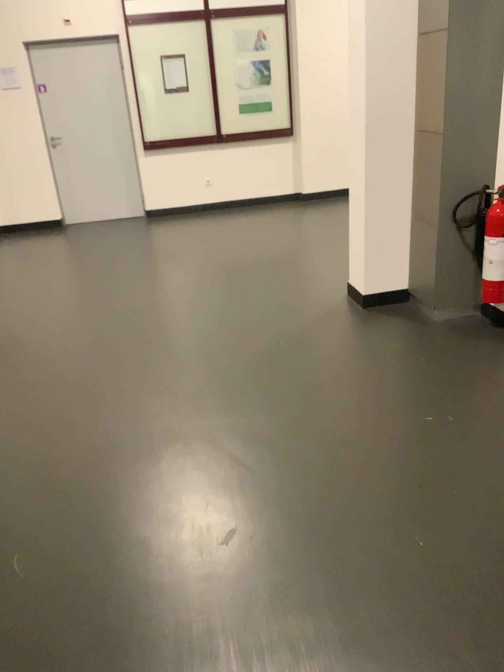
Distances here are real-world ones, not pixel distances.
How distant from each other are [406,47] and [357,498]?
2.46 meters

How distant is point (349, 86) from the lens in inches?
136

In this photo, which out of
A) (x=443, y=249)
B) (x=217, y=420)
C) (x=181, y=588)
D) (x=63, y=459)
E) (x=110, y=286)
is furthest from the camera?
(x=110, y=286)

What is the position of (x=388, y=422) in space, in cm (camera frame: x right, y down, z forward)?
(61, 42, 248)

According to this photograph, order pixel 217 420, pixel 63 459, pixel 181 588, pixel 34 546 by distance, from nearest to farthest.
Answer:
pixel 181 588 < pixel 34 546 < pixel 63 459 < pixel 217 420

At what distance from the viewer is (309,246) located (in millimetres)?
4996

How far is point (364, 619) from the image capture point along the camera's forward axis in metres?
1.59

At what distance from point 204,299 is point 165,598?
2.54 metres

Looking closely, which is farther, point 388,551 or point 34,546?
point 34,546

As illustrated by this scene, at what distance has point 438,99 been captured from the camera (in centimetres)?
303

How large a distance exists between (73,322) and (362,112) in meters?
2.34

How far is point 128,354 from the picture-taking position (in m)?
3.33

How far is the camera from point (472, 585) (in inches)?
65.6

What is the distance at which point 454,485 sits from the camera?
2.06 metres

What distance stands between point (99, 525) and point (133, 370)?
122cm

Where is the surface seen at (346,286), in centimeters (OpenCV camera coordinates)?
(70, -31, 410)

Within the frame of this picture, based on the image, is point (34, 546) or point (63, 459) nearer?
point (34, 546)

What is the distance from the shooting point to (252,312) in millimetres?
3742

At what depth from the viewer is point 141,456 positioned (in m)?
2.39

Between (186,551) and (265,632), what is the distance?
0.41 meters

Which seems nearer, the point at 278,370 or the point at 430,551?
the point at 430,551

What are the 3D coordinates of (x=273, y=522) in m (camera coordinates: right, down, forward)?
(0.08, 0.68, 1.97)

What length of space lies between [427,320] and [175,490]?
199 cm
